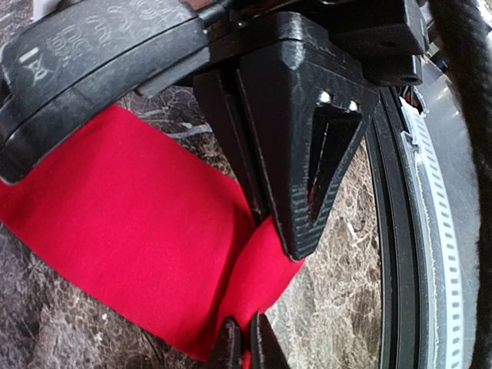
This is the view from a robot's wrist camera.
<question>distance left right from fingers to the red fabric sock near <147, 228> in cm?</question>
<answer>3.9 left</answer>
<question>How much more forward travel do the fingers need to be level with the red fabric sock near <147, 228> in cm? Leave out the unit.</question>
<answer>2.5</answer>
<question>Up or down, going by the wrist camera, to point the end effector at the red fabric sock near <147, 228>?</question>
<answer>up</answer>
